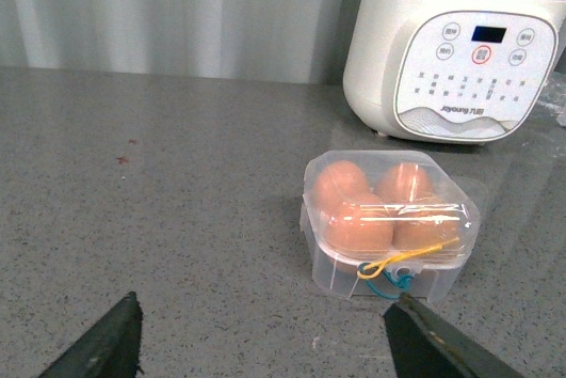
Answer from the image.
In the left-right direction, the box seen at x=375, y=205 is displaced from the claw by 84 millimetres to the right.
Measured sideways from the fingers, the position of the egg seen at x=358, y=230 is 73 millimetres to the right.
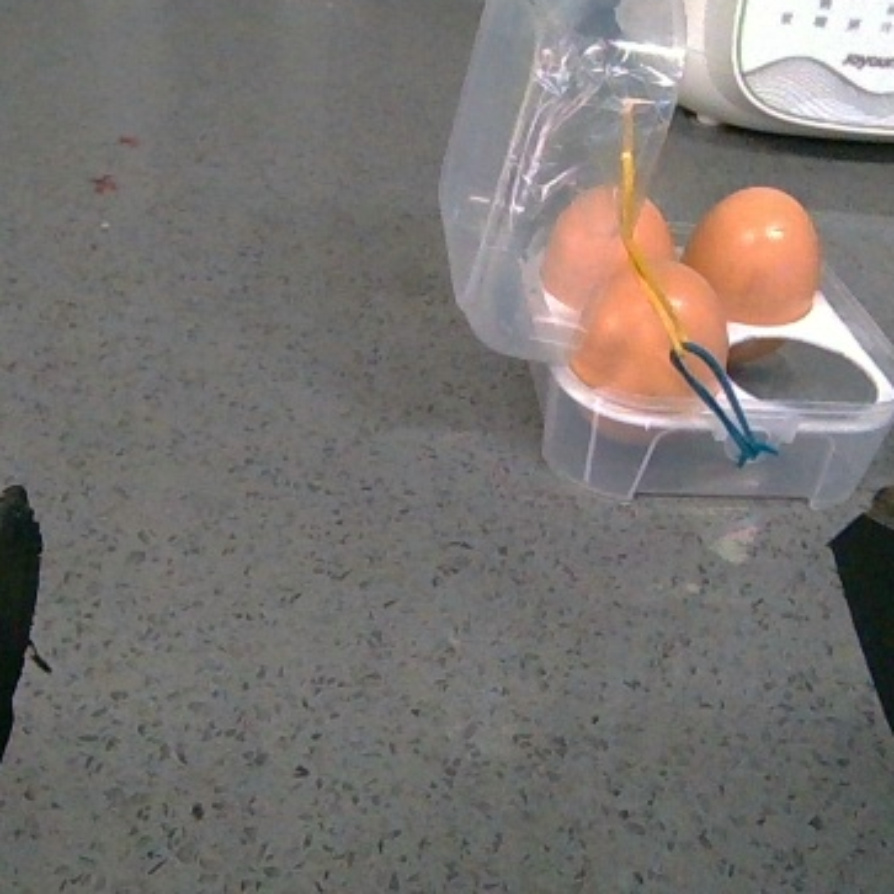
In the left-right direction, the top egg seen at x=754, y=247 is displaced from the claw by 113 millimetres to the right.
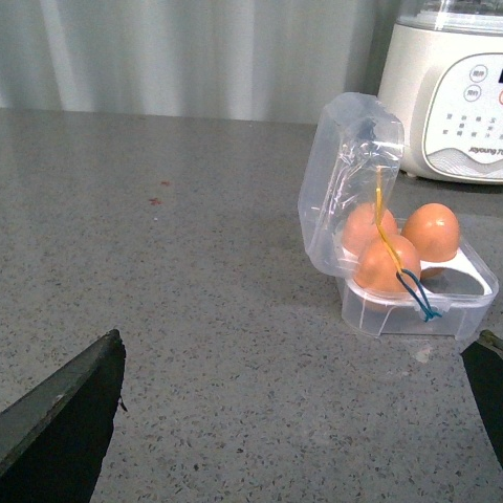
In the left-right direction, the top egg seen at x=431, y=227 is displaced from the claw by 115 millimetres to the right.
